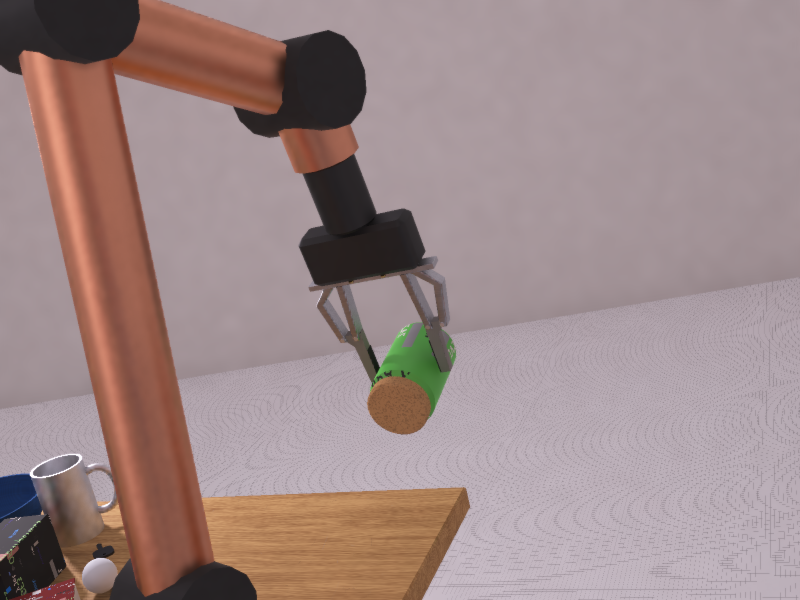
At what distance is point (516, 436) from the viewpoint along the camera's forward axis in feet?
11.349

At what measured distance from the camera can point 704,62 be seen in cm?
417.6

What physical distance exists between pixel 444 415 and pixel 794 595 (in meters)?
1.662

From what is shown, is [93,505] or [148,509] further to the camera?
[93,505]

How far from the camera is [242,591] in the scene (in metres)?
0.808

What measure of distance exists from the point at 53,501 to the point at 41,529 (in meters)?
0.076

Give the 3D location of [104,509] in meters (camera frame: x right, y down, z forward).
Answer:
(-0.391, 0.277, 1.334)

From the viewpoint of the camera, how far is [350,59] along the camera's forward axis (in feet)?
2.874

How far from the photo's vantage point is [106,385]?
0.754 meters

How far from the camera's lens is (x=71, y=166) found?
71.9cm

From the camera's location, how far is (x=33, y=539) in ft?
3.932

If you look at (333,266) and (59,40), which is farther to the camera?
(333,266)

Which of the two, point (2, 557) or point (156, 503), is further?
point (2, 557)

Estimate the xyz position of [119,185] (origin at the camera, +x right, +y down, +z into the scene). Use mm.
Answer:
(-204, -83, 734)

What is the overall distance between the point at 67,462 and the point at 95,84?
0.761 m

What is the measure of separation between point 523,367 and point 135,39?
135.23 inches

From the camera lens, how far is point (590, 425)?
11.197ft
